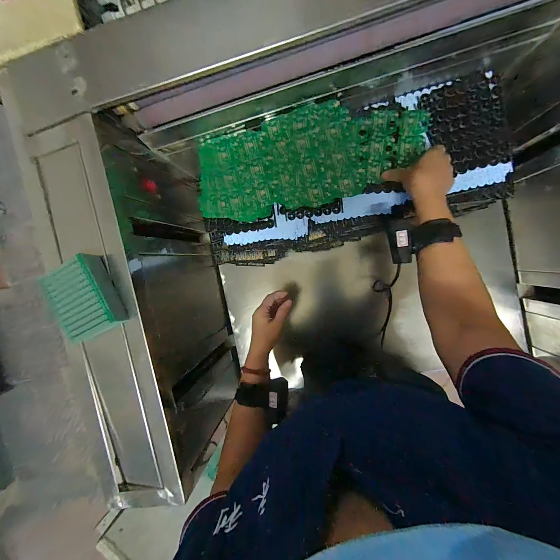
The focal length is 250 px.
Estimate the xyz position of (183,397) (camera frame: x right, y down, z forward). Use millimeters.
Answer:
(-172, 210, 453)

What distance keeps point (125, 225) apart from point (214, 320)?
315 mm

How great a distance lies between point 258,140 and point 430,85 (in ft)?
1.126

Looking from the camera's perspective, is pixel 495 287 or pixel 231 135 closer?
pixel 231 135

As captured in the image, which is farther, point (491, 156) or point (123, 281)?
point (491, 156)

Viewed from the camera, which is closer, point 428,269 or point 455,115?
point 428,269

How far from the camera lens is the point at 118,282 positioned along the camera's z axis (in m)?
0.382

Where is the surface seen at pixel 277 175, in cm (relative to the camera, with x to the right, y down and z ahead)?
(-0.5, -19.5, 47.7)

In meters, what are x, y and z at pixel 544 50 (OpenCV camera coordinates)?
(0.427, -0.371, 0.410)

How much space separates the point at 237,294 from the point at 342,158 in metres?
0.443

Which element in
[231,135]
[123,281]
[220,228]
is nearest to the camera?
[123,281]

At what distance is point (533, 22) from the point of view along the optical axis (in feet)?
1.305

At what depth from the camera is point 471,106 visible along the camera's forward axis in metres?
0.470

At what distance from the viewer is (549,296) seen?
0.535 metres

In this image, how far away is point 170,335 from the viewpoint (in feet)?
1.536

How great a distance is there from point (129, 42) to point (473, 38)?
56.2 centimetres

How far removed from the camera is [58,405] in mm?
2116

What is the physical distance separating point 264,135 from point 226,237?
224 mm

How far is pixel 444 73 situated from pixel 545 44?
0.137 metres

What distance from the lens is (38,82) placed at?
36.2 cm

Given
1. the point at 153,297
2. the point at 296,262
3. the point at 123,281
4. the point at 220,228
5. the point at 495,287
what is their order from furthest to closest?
the point at 296,262
the point at 495,287
the point at 220,228
the point at 153,297
the point at 123,281

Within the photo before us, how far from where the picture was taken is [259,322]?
1.576ft

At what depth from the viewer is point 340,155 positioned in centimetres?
44.9
